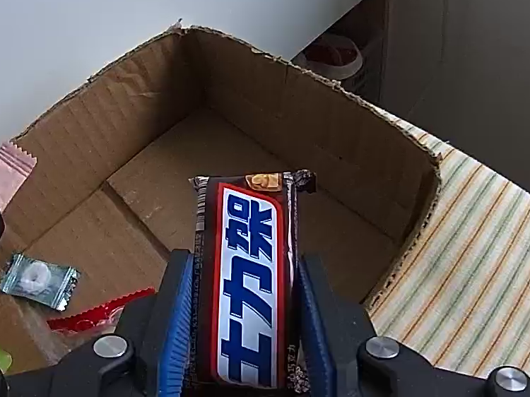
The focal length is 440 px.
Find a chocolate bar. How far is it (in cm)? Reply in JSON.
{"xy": [246, 334], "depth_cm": 9.9}
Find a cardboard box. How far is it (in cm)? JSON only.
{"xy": [192, 102], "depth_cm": 26.6}
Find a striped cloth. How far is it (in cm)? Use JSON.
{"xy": [502, 283], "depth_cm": 17.4}
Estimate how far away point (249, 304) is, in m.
0.102
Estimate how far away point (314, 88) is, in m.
0.190
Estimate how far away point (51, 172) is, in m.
0.222
